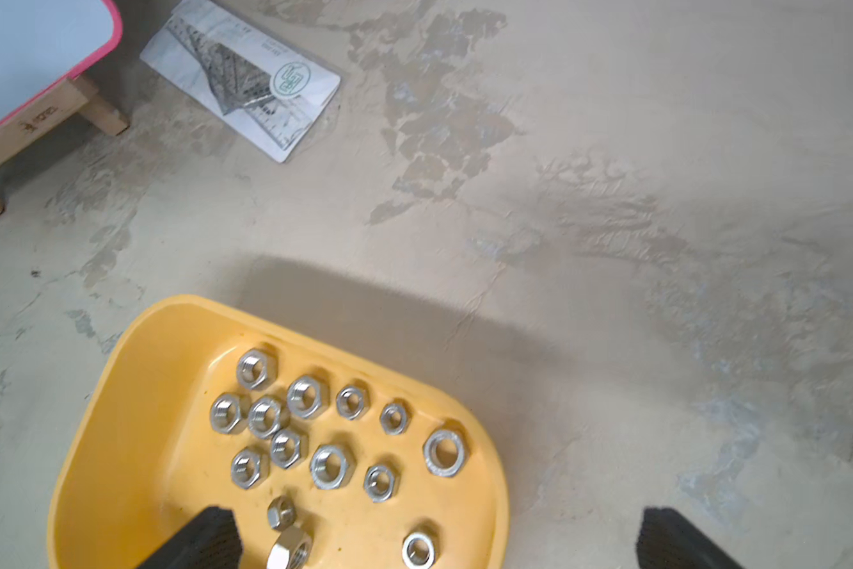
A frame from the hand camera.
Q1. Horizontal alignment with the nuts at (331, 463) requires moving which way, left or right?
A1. left

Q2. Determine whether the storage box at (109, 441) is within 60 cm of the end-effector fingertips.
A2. yes

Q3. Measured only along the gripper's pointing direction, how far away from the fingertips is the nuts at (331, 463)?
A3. 13.8 cm

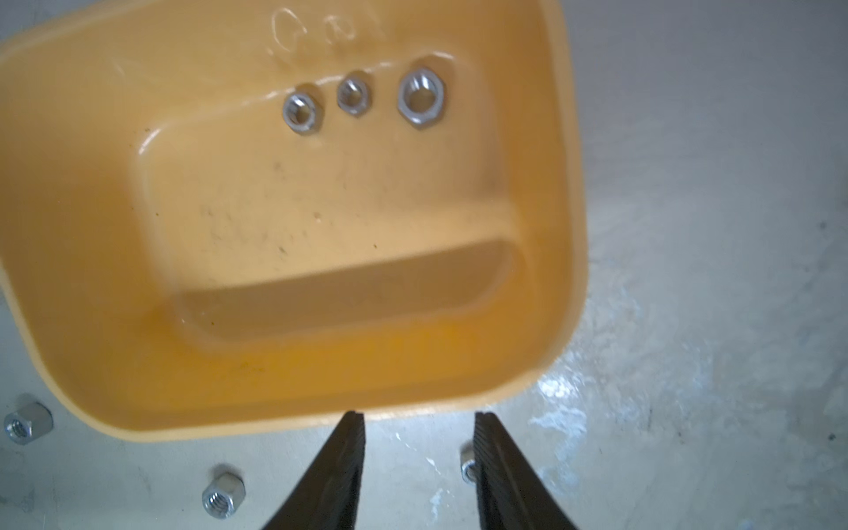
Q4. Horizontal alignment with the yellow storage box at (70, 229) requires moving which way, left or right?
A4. left

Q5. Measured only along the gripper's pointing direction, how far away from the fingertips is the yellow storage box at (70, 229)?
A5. 8.0 cm

